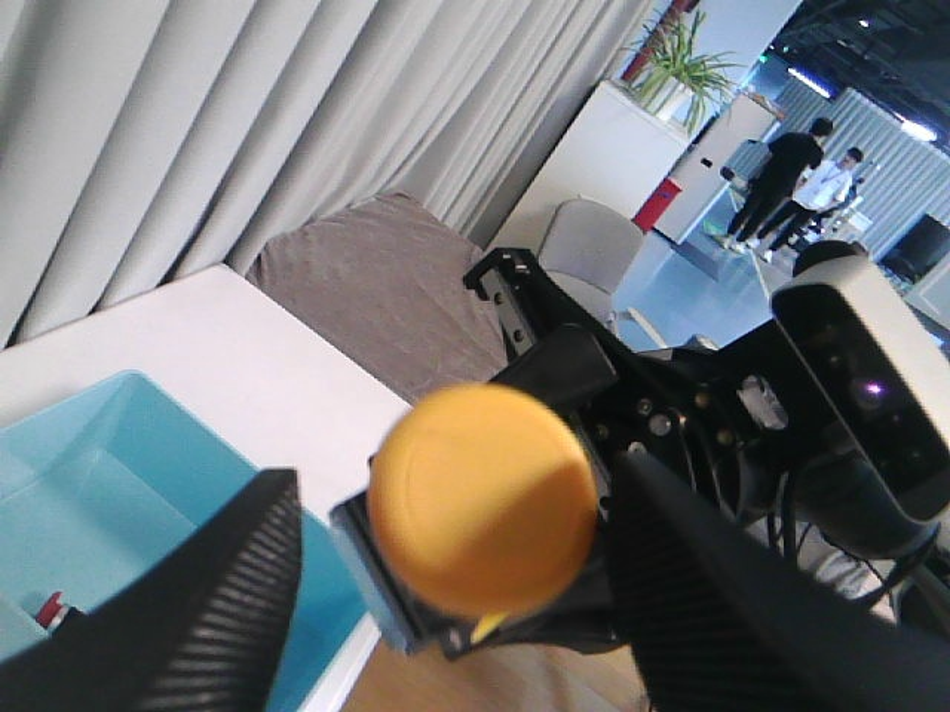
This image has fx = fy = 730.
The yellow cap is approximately 1.5 inches in width.
